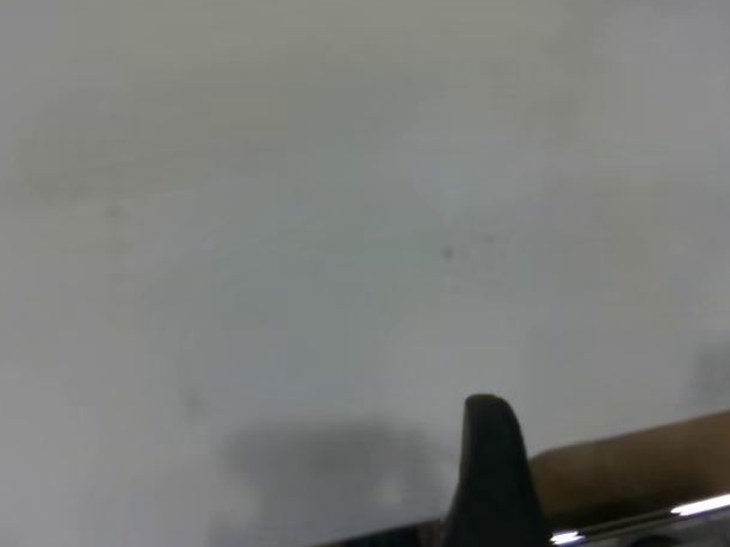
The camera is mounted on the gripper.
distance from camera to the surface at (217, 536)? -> 43.2 cm.
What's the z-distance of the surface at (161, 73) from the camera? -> Looks like 48.2 cm.
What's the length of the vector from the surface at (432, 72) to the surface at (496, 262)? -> About 13.4 cm, straight-line.
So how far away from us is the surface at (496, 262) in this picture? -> Its depth is about 46.5 cm.
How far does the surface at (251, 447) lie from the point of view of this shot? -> Approximately 44.2 cm.
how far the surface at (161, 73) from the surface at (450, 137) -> That's roughly 19.3 cm.
